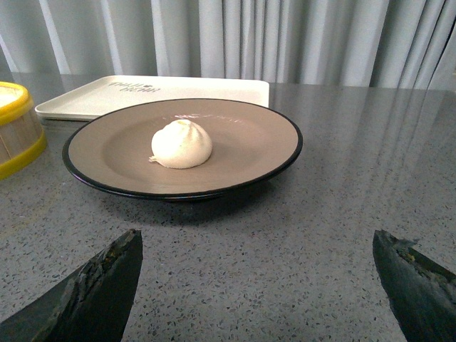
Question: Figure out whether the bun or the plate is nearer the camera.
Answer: The bun

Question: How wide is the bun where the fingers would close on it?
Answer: 58 millimetres

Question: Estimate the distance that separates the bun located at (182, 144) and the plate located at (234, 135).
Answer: 84 millimetres

